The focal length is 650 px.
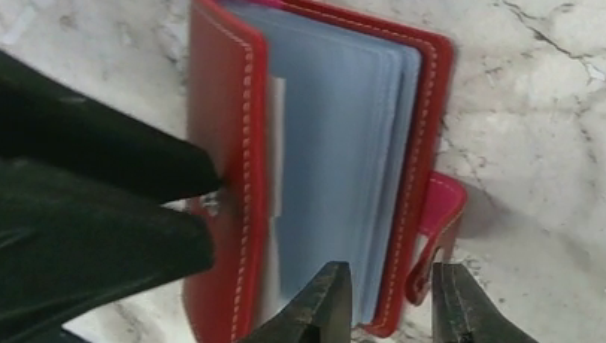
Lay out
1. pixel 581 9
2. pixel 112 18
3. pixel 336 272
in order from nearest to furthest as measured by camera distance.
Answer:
pixel 336 272, pixel 581 9, pixel 112 18

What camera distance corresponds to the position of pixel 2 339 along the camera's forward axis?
151mm

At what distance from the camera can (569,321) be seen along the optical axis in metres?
0.18

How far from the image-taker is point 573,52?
0.535ft

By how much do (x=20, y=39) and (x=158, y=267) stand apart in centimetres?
17.0

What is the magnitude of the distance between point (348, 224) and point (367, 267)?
0.052ft

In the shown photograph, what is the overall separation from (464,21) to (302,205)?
0.07 metres

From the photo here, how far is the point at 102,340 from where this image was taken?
1.032 ft

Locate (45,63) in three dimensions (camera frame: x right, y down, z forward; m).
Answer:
(-0.100, -0.042, 0.280)

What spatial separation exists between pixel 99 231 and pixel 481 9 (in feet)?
0.37

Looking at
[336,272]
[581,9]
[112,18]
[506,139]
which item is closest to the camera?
[336,272]

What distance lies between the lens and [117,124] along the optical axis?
0.16m

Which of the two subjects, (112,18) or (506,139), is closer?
(506,139)

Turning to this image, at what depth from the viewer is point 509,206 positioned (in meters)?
0.18

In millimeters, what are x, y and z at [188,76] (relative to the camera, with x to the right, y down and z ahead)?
(-30, -26, 187)

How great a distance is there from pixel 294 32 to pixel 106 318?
181 mm

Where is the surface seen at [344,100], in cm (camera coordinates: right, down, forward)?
(1.2, -2.0, 18.7)

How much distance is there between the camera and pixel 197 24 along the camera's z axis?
6.97 inches

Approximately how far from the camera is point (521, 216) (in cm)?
18.4

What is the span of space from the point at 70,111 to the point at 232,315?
0.215ft

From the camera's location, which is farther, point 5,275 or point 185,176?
point 185,176

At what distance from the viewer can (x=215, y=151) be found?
176 millimetres
